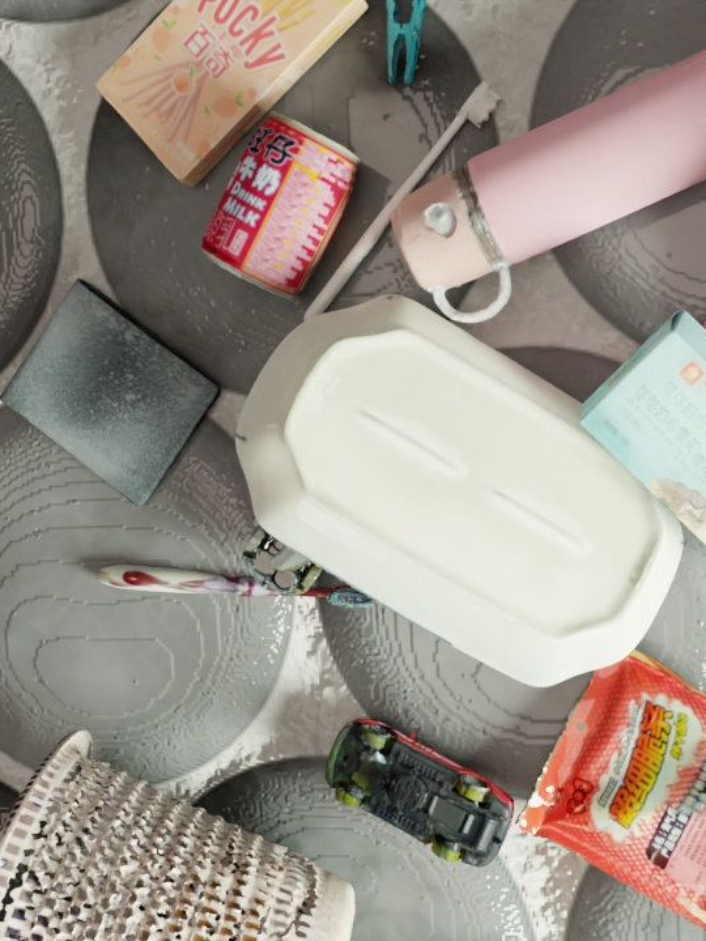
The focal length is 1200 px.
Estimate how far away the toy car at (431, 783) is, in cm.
72.5
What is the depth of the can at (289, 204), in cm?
71.0
